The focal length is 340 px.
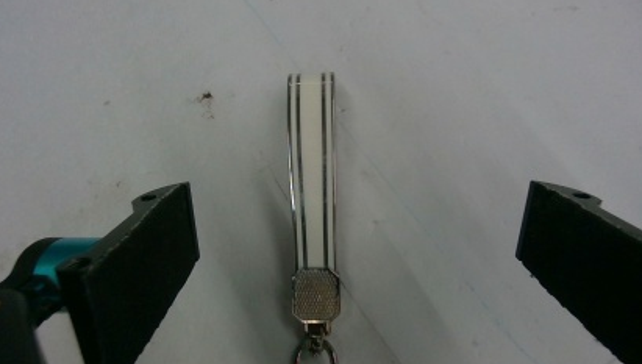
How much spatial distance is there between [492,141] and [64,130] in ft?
0.584

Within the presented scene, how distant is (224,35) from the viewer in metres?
0.151

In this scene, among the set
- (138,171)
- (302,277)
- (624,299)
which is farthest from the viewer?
(138,171)

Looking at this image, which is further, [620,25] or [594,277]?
[620,25]

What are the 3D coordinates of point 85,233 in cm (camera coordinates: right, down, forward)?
(-9.2, 2.0, 13.2)

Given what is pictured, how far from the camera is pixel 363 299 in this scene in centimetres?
12.2

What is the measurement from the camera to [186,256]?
0.287ft

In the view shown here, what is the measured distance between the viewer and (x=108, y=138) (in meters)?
0.141

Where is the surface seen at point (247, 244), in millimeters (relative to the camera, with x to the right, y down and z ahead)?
(-28, 24, 129)

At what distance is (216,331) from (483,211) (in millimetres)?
108

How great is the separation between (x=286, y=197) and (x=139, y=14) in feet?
0.369

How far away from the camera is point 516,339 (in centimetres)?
11.7

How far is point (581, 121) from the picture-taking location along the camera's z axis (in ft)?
0.444

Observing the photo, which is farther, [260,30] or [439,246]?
[260,30]

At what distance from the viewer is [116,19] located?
15.6 cm

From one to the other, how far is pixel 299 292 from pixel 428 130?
0.264 feet

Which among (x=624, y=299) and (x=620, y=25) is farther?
(x=620, y=25)

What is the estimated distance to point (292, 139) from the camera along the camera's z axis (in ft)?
0.392

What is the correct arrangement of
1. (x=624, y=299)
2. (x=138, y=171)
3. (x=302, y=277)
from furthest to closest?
1. (x=138, y=171)
2. (x=302, y=277)
3. (x=624, y=299)

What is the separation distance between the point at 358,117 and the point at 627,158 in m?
0.105

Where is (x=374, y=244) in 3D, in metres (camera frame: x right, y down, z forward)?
(0.020, 0.023, 0.127)

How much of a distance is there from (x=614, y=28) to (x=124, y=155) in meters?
0.214

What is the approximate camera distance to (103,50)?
15.2 centimetres
